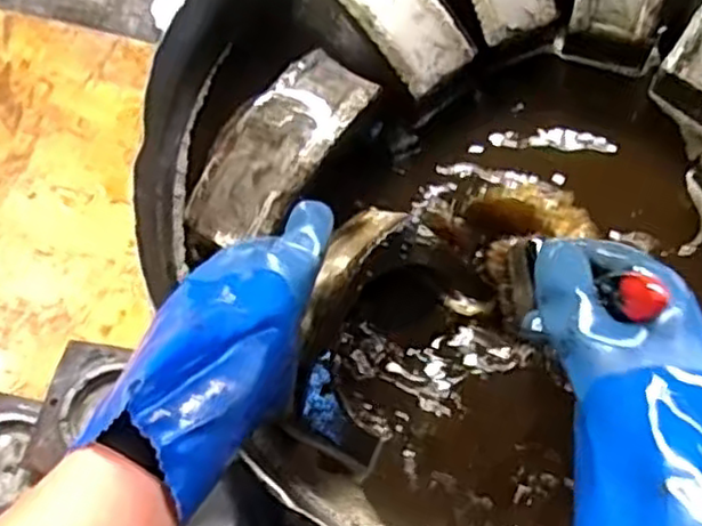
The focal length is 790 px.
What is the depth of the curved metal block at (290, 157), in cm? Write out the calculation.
Edges: (333, 59), (191, 246)
True span ≈ 15.9 cm
Apparent span = √((333 - 191)² + (246 - 59)²) = 235 px
Depth = focal length · true span / apparent span = 790 · 15.9 / 235 = 53.5 cm
